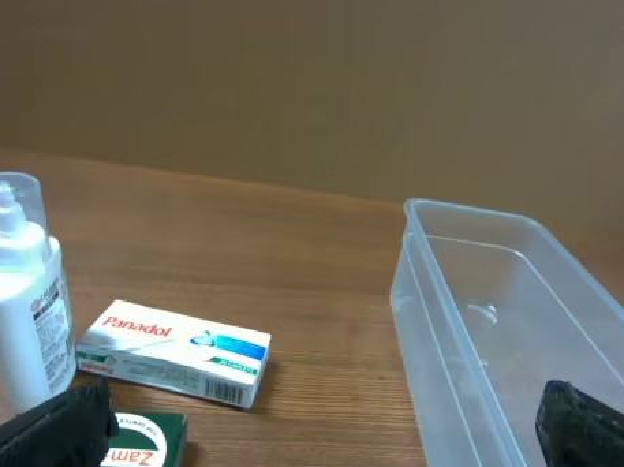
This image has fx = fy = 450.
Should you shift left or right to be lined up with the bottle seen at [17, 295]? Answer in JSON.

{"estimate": "left"}

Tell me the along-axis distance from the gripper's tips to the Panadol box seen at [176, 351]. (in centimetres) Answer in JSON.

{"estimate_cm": 15.7}

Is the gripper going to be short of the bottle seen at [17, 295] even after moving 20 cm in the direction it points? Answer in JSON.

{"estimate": false}

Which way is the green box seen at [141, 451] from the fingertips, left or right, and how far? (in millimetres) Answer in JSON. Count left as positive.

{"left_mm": 96}

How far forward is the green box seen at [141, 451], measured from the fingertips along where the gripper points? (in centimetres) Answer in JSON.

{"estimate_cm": 8.6}

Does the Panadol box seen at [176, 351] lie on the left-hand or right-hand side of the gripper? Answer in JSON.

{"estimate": "left"}

